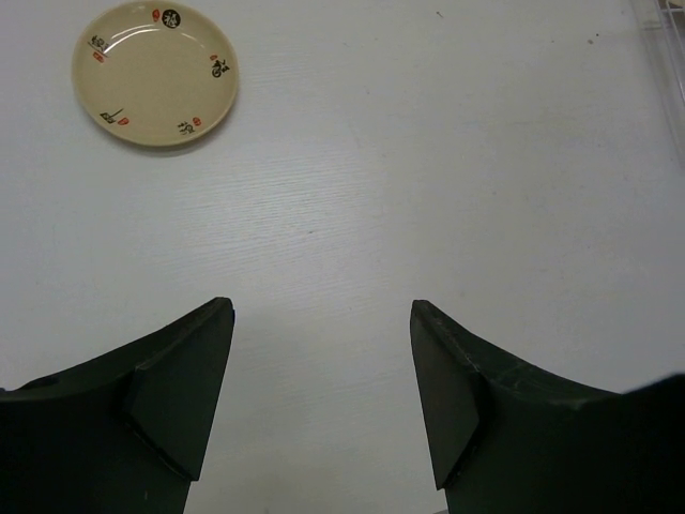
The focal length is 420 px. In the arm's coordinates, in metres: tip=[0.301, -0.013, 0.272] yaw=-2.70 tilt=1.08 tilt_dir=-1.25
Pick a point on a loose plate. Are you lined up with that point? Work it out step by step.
Loose plate: pixel (155, 73)
Where the gripper would land if lowered vertically: (273, 327)
Error right in the image: about -0.123 m
Error up in the image: about 0.245 m
Image right, in the arm's axes = (cos(yaw), sin(yaw)) = (cos(-2.70), sin(-2.70)) = (-0.904, -0.427)
Image up, in the arm's axes = (-sin(yaw), cos(yaw)) = (0.427, -0.904)
Move = error right * image right + error up * image up = -0.123 * (-0.904, -0.427) + 0.245 * (0.427, -0.904) = (0.216, -0.169) m
New position = tip + move = (0.301, -0.013) + (0.216, -0.169) = (0.517, -0.182) m
Distance to move = sqrt(0.216^2 + (-0.169)^2) = 0.274 m
Lined up (within 0.02 m)? 0.274 >= 0.02, so no
